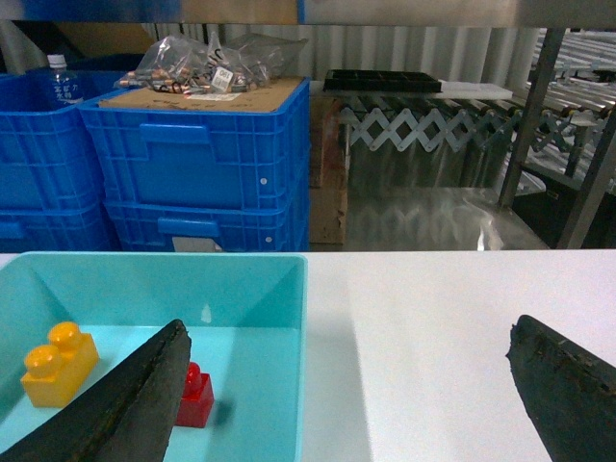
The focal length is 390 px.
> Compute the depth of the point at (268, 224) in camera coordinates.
Maybe 64 cm.
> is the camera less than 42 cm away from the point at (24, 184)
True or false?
false
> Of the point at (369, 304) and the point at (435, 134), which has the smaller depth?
The closer one is the point at (369, 304).
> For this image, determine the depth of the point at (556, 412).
Around 8 cm.
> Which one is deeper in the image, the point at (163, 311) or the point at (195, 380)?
The more distant is the point at (163, 311).
